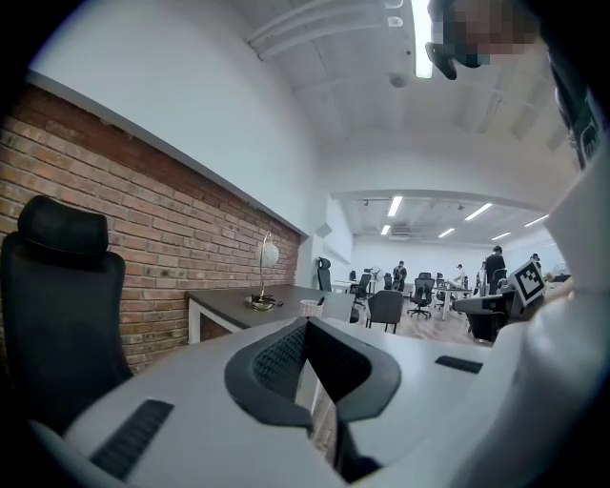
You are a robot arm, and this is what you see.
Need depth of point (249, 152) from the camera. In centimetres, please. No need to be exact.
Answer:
91
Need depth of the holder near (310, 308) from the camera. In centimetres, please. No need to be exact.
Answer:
48
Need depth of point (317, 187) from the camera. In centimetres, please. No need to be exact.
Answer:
215
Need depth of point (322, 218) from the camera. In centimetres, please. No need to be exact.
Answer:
197
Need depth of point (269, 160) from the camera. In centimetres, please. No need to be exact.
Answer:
112
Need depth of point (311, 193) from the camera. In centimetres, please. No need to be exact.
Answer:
201
